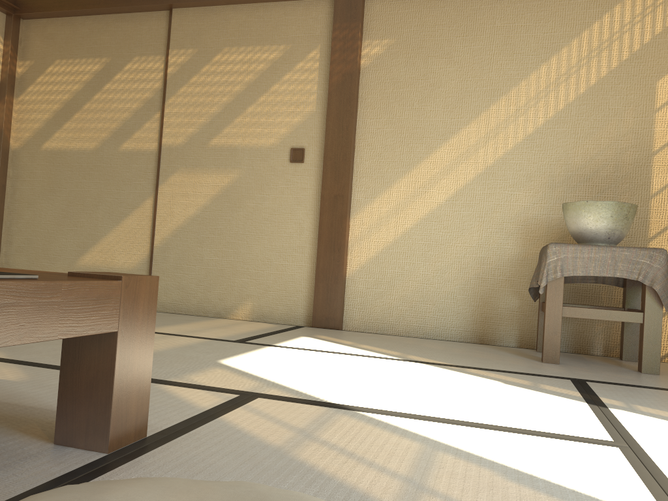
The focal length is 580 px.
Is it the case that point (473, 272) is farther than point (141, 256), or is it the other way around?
point (141, 256)

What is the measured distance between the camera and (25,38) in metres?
4.66

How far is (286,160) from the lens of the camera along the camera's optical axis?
397cm

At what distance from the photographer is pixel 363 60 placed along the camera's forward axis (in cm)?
384

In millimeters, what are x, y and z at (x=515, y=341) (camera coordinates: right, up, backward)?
(1094, -550, -3497)

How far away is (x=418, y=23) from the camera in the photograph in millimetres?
3753

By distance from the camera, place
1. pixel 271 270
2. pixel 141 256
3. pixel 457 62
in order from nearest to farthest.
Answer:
pixel 457 62, pixel 271 270, pixel 141 256

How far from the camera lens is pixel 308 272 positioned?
3.88 m

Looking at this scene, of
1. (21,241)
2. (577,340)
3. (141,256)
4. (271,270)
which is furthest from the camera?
(21,241)

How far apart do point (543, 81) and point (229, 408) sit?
2905mm

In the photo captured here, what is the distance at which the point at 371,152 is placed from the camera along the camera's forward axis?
3.80m

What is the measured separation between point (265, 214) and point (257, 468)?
9.75 feet

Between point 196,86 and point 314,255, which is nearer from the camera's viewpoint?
point 314,255

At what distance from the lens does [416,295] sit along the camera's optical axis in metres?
3.67

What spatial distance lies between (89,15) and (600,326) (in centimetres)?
428

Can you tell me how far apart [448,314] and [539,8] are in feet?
6.45

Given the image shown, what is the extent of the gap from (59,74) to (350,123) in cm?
247

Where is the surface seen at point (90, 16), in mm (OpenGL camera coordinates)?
(-1894, 1818, -4497)

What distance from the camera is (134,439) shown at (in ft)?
3.98

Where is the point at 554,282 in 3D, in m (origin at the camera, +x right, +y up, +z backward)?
(1.08, -0.16, -2.84)

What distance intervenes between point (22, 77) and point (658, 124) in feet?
15.1

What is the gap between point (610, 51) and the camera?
3428 millimetres

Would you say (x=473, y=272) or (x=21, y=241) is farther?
(x=21, y=241)
